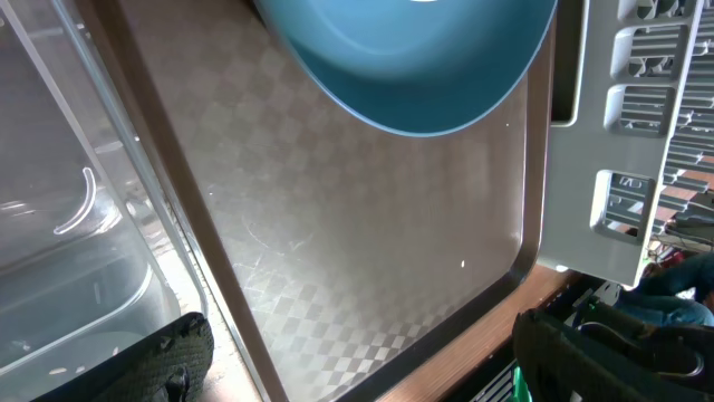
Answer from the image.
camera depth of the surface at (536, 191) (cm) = 34.6
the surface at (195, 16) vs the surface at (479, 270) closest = surface at (195, 16)
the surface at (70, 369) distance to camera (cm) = 17.3
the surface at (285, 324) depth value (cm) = 24.2
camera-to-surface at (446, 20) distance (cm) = 23.5
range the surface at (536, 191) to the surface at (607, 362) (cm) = 30.9
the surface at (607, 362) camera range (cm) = 6.6
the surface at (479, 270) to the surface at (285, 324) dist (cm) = 19.9
